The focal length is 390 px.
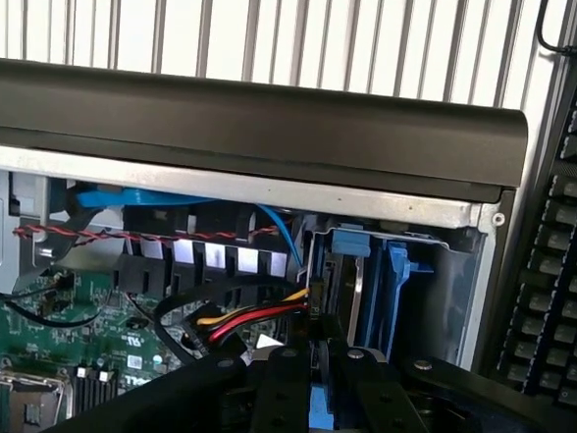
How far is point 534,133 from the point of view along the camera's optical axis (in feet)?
1.01

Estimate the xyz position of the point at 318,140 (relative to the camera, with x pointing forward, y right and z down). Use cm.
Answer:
(15.2, 1.2, -3.0)

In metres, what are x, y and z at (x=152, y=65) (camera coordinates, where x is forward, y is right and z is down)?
(0.333, -0.118, -0.131)

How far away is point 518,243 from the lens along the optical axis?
1.010 ft

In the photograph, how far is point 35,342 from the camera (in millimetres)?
351

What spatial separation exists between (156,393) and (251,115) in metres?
0.11

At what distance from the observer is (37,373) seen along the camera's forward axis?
0.35m

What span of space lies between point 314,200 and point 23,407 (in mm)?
378

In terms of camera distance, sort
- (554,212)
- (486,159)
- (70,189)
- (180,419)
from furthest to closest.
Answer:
(554,212) > (70,189) > (486,159) > (180,419)

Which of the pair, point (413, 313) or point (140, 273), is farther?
point (140, 273)

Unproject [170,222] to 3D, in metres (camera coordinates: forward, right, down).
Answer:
(0.234, -0.072, 0.004)

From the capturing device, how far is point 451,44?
0.31 metres

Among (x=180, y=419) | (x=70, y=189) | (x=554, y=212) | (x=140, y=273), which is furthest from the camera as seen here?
(x=554, y=212)

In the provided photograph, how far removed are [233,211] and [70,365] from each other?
0.25 meters

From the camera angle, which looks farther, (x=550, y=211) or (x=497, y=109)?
(x=550, y=211)

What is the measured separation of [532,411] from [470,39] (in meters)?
0.30

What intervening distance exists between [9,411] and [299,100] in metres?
0.41

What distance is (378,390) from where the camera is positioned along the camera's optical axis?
8.7 cm

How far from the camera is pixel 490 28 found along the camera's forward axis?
30.2 centimetres

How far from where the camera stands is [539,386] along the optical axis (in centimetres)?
29.6

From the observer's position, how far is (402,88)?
1.041 ft

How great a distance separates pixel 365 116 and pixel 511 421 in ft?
0.36
